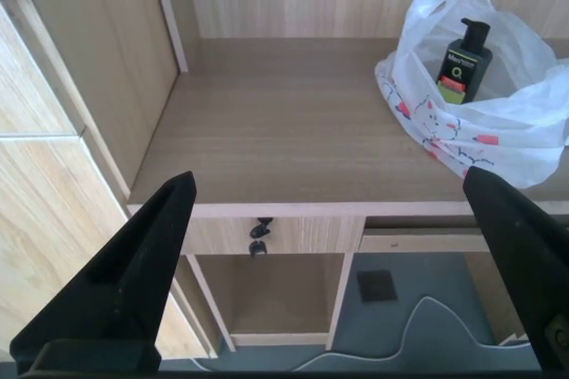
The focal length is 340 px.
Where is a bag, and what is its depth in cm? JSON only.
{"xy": [486, 116], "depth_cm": 40.2}
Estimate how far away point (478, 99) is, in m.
0.584
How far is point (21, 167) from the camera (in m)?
0.390
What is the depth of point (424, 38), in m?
0.611
